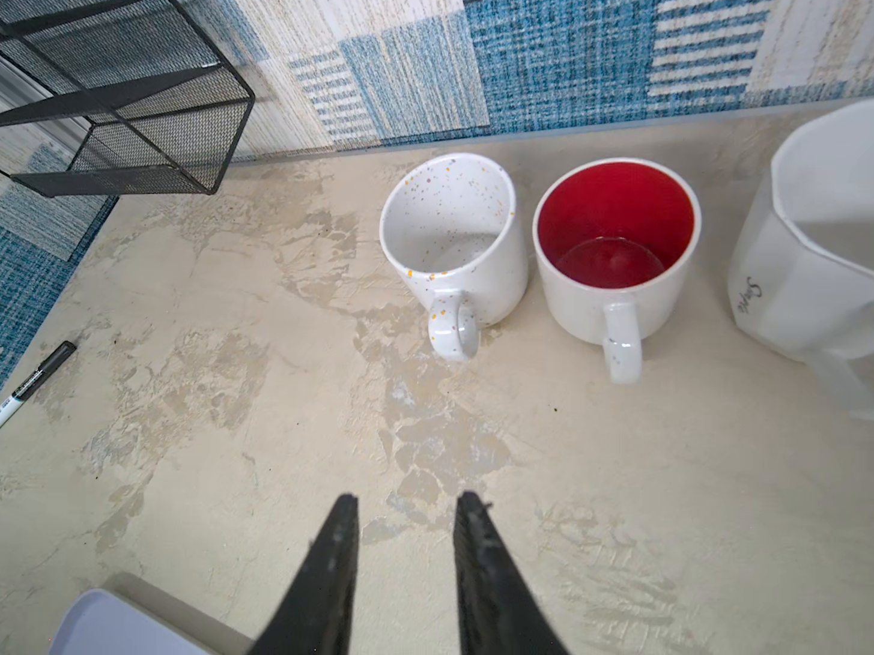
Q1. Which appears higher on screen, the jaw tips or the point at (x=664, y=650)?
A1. the jaw tips

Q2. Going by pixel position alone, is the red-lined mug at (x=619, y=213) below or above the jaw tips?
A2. above

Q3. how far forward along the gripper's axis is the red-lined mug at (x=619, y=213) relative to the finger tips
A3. 199 millimetres

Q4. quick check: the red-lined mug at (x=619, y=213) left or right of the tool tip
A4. right

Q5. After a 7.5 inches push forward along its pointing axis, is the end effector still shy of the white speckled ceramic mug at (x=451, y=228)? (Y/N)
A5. Y

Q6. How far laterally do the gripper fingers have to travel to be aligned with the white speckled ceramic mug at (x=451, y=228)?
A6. right: 40 millimetres

